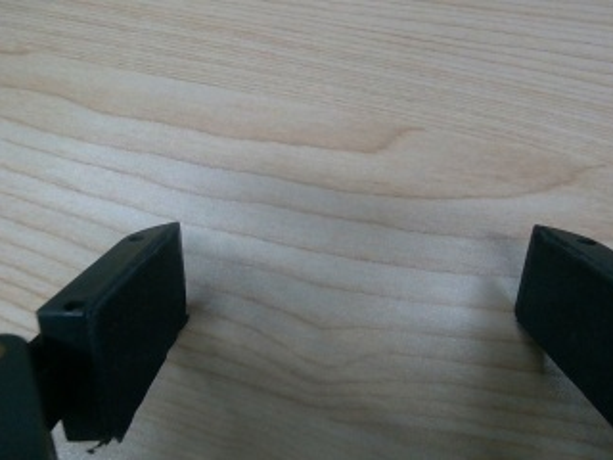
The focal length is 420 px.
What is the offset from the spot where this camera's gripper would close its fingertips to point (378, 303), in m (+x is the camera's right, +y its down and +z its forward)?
(0.008, 0.012, -0.010)

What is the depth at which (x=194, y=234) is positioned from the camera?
11.2cm

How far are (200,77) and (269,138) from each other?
0.117 ft

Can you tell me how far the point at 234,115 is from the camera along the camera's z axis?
0.130m

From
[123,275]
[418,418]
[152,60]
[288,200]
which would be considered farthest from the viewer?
[152,60]

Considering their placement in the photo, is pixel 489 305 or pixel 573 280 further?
pixel 489 305

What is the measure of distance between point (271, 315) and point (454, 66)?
103 mm

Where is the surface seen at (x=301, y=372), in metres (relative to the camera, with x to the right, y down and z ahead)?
(-0.001, 0.032, 0.095)

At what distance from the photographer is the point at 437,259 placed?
0.352 feet

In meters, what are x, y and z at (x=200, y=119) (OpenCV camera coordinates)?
(-0.033, -0.034, 0.130)

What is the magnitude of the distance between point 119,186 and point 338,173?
0.205 ft

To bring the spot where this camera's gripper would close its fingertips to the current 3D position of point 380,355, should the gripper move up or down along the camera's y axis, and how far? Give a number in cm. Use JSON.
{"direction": "down", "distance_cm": 2.3}

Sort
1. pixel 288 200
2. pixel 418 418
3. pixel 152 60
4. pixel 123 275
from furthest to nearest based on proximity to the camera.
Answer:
pixel 152 60, pixel 288 200, pixel 418 418, pixel 123 275

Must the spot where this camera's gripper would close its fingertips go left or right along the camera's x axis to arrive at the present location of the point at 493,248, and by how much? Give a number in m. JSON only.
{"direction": "right", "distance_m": 0.039}

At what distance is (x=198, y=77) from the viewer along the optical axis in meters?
0.138

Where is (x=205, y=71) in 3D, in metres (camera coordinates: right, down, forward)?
(-0.034, -0.053, 0.140)

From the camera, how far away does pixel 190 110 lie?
0.132 meters

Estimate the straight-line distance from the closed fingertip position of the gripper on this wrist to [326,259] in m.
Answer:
0.007

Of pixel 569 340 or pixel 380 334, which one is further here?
pixel 380 334

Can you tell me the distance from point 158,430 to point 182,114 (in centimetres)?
9.0

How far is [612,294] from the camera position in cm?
6.6

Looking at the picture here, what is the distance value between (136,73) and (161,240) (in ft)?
0.281

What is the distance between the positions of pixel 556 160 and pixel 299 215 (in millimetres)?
78

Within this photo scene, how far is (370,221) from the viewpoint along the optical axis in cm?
11.3

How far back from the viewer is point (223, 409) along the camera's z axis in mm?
92

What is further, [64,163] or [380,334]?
[64,163]

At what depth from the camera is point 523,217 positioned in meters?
0.113
